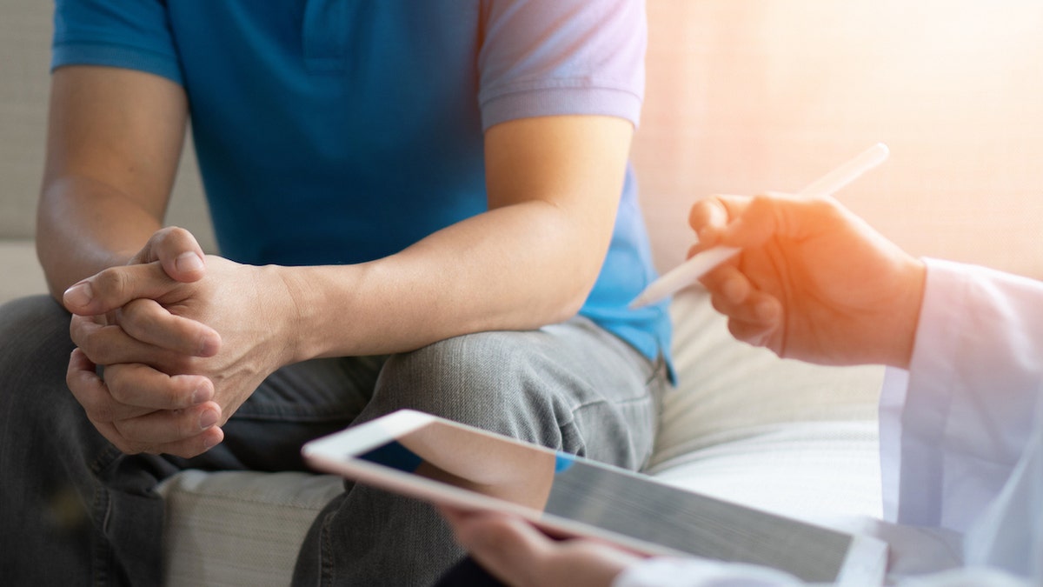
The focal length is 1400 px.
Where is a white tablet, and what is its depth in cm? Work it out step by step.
Location: (585, 498)
Opposite edges: (306, 444), (881, 565)
Apparent span = sqrt((881 - 306)^2 + (565 - 444)^2) = 588 px
Actual span ≈ 23.7 cm
Distance from the camera = focal length * actual span / apparent span = 1400 * 23.7 / 588 = 56.4 cm
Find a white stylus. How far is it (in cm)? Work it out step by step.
Location: (728, 252)
Opposite edges: (630, 306), (886, 147)
Apparent span = sqrt((886 - 630)^2 + (306 - 147)^2) = 301 px
Actual span ≈ 15.4 cm
Distance from the camera = focal length * actual span / apparent span = 1400 * 15.4 / 301 = 71.6 cm
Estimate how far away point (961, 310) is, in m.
0.681
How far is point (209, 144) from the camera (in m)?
0.960
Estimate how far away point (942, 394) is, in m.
0.685
